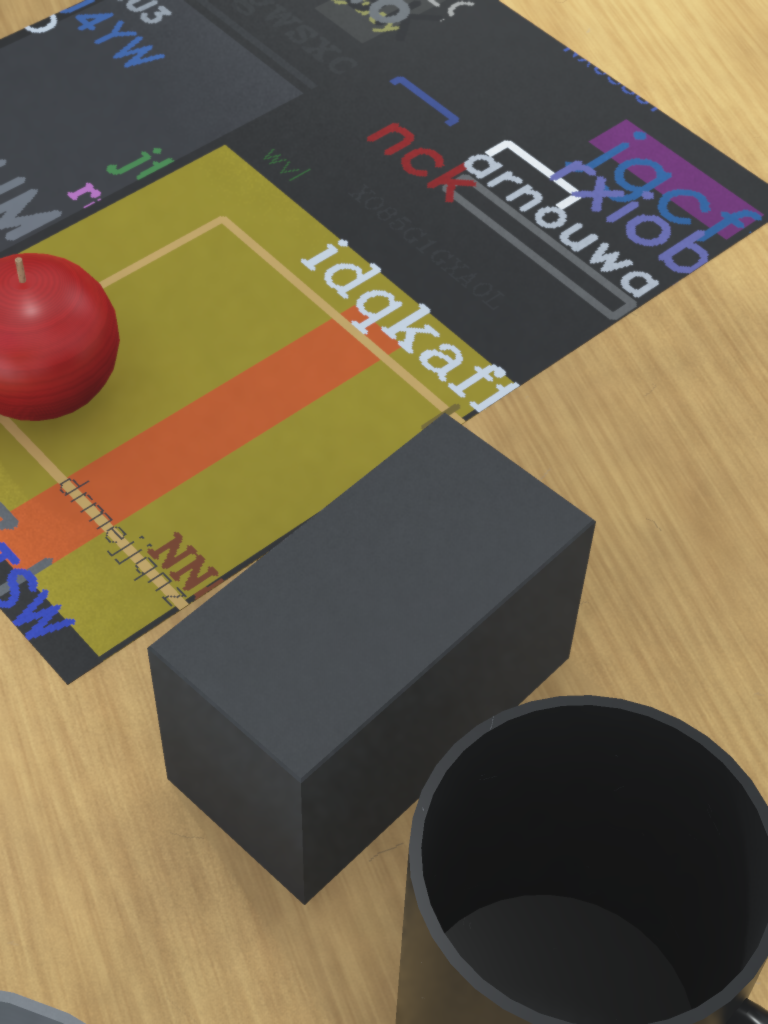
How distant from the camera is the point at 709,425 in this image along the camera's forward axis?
652mm

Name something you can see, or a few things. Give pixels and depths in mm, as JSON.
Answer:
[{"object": "box", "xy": [368, 651], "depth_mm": 492}]

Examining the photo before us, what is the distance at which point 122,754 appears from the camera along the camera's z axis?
0.558 m

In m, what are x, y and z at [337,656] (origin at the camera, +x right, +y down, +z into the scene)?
(-0.013, 0.041, 0.490)

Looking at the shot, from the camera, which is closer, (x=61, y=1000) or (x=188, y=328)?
(x=61, y=1000)

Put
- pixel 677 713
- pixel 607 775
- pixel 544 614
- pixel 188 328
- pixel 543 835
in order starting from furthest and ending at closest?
pixel 188 328, pixel 677 713, pixel 544 614, pixel 543 835, pixel 607 775

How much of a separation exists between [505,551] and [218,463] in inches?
6.18

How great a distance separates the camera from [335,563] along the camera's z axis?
0.511 m

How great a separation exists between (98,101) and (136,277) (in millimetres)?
114

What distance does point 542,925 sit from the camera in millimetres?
520

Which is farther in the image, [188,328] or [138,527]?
[188,328]

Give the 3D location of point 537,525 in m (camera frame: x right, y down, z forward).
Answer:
(0.047, 0.004, 0.521)

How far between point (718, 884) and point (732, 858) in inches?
0.69

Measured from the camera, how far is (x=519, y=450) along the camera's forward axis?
642 mm

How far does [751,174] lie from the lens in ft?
2.430

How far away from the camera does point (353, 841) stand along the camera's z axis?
526 millimetres

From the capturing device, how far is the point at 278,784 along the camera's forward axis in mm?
479

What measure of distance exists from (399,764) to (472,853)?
0.137ft
